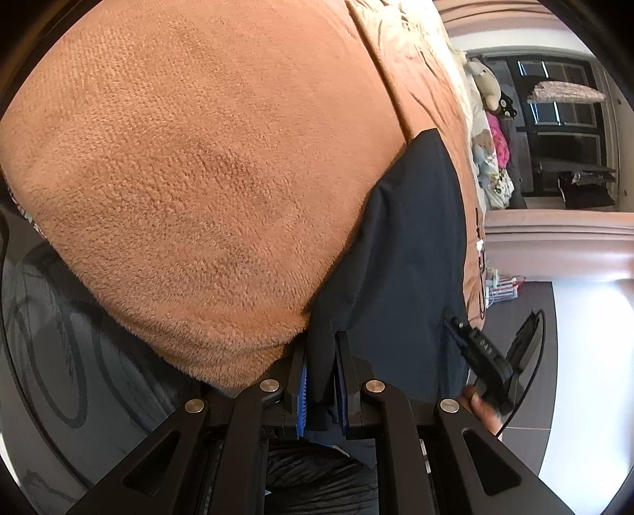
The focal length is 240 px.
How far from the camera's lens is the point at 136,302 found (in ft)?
0.223

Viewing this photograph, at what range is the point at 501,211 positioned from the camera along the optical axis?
1.381 m

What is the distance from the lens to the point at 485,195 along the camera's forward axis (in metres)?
1.417

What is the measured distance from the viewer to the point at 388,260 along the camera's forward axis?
0.163 metres

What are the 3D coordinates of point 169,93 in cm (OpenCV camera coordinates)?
(-6.0, -7.2, 6.3)

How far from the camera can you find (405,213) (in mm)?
174

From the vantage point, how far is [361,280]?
0.449 feet

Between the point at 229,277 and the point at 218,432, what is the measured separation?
2.32 inches

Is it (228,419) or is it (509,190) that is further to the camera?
(509,190)

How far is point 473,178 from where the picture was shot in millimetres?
807

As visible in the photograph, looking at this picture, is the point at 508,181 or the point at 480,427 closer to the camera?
the point at 480,427

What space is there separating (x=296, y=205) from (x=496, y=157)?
183.6cm

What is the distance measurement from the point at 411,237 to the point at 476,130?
161.7 centimetres

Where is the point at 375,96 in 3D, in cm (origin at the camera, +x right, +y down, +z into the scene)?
(5.7, -17.7, 19.3)

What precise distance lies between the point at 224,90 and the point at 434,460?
0.541ft

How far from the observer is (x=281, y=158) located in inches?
4.29

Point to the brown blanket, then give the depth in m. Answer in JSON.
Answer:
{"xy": [198, 159], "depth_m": 0.078}

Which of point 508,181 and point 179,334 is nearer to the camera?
point 179,334

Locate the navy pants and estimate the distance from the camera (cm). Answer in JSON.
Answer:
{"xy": [404, 254], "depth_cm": 17.5}
